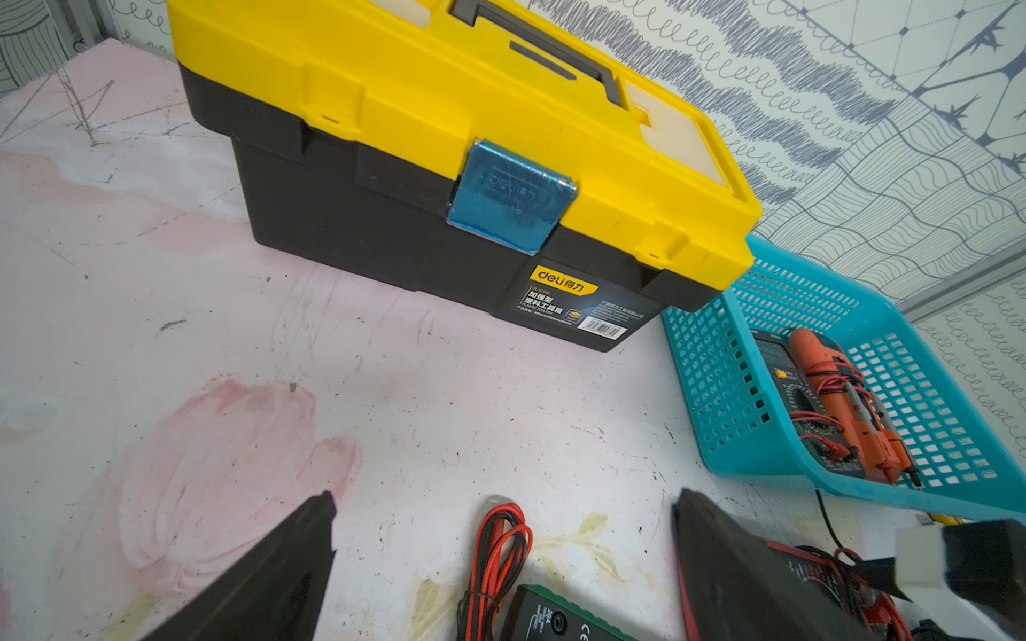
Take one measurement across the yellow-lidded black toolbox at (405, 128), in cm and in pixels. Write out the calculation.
True size ≈ 32.9 cm
Opposite edges: (177, 56), (745, 235)
Size in the image = √((745 - 177)² + (235 - 56)²) = 596 px
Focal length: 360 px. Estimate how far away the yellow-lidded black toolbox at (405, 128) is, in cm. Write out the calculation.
Distance = focal length × true size / size in the image = 360 × 32.9 / 596 = 19.9 cm
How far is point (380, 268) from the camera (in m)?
0.293
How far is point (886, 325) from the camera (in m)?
0.452
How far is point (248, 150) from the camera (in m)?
0.214
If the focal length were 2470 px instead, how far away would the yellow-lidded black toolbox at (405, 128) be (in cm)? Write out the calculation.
Distance = focal length × true size / size in the image = 2470 × 32.9 / 596 = 136.3 cm
